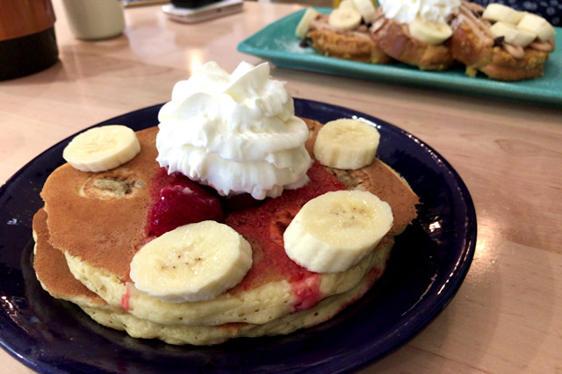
[request] How wide does the whipped cream dollop near (234, 133) measure?
[reply] 65 mm.
[request] Next: overall length of the pancake near (259, 226).
[reply] 141 mm.
[request] how long the banana slice near (191, 262) in real life
[reply] 45 mm.
[request] Find the real distance, not the image one, between the pancake near (259, 226) and the banana slice near (191, 262).
[reply] 40 mm.
[request] Depth to the banana slice near (191, 262), please.
[reply] 238 mm.
[request] Let me know the depth of the whipped cream dollop near (234, 133).
[reply] 262 mm.
